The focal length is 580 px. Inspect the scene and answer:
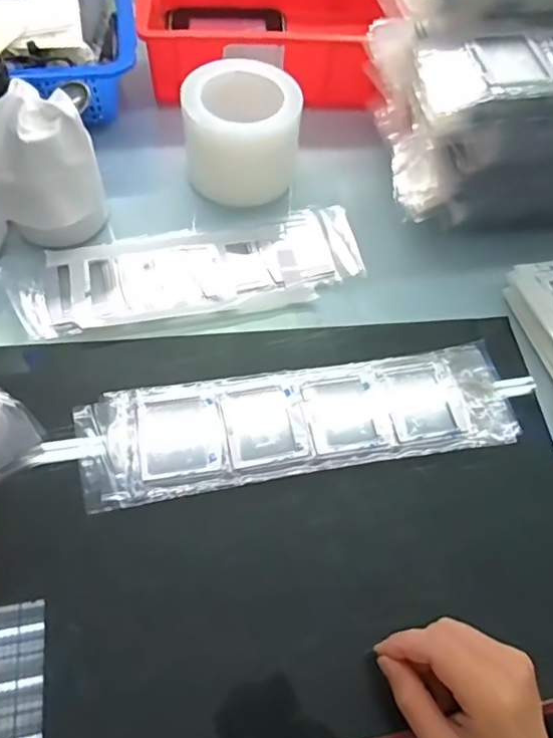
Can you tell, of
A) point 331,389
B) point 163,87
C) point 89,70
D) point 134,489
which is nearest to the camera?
point 134,489

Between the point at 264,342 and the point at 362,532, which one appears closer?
the point at 362,532

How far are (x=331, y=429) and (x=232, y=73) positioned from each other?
0.334m

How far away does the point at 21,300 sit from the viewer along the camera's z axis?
19.63 inches

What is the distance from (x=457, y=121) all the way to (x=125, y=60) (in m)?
0.326

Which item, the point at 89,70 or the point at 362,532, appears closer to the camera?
the point at 362,532

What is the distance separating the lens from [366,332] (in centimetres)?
51.5

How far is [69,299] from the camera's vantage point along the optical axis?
1.648ft

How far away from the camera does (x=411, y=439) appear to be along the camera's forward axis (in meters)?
0.458

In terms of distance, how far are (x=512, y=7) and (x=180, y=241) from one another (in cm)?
36.4

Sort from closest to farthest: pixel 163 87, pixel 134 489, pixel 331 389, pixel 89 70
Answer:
pixel 134 489, pixel 331 389, pixel 89 70, pixel 163 87

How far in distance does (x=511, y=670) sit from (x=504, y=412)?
0.200 m

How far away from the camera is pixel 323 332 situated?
51.2 cm

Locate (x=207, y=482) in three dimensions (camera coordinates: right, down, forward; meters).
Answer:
(-0.051, 0.083, 0.430)

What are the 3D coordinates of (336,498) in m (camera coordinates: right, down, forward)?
(0.046, 0.099, 0.448)

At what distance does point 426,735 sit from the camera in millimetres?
340

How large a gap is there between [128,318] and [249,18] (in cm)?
47.6

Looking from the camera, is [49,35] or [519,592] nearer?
[519,592]

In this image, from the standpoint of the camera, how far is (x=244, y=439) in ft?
1.467

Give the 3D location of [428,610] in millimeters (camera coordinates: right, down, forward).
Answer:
(108, 173, 421)

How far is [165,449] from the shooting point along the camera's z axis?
439mm

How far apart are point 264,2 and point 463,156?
1.230 feet

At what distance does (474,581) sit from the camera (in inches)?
17.04
